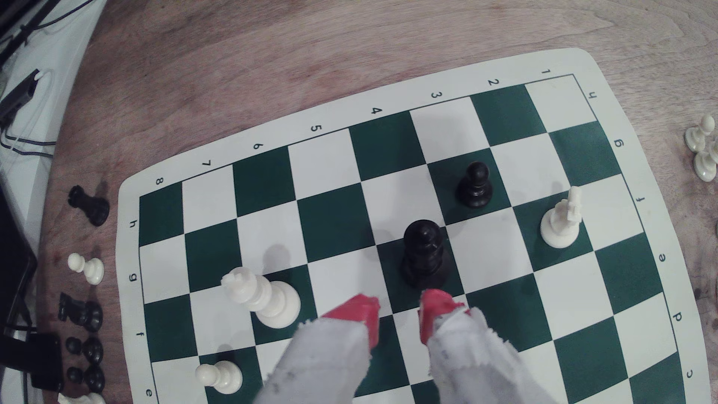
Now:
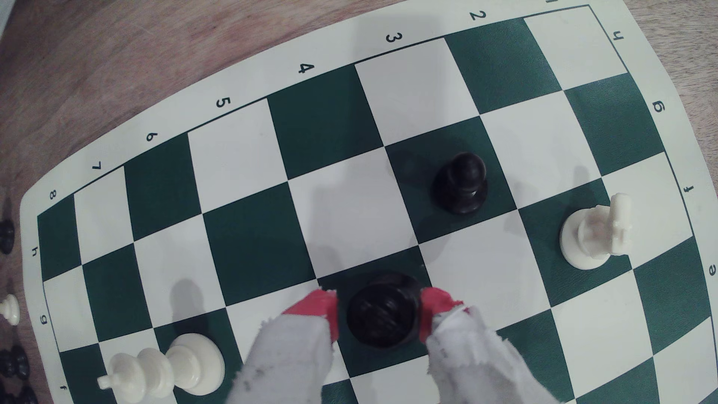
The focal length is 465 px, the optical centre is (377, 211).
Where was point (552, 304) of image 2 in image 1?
[534, 270]
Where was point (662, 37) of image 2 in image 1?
[628, 95]
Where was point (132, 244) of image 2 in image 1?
[235, 219]
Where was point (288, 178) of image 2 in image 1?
[361, 180]
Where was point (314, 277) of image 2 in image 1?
[374, 244]
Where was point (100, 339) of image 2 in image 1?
[191, 290]
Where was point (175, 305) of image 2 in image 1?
[266, 262]
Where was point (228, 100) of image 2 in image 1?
[320, 127]
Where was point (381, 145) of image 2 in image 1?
[425, 163]
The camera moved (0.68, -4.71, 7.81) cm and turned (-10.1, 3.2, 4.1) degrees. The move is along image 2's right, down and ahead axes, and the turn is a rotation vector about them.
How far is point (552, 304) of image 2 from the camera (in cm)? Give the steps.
Match in image 1: (534, 270)
Lens distortion: too large to triangulate
Estimated depth ≈ 14.7 cm
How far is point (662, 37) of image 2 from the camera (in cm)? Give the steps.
Match in image 1: (628, 95)
Lens distortion: too large to triangulate
Estimated depth ≈ 16.3 cm
